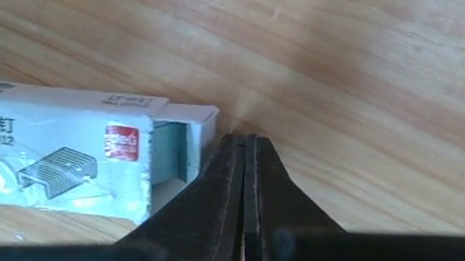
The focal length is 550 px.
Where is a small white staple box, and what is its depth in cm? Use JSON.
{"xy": [94, 152], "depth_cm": 13.7}
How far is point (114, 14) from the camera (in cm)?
14.4
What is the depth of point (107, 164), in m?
0.137
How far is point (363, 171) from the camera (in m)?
0.151
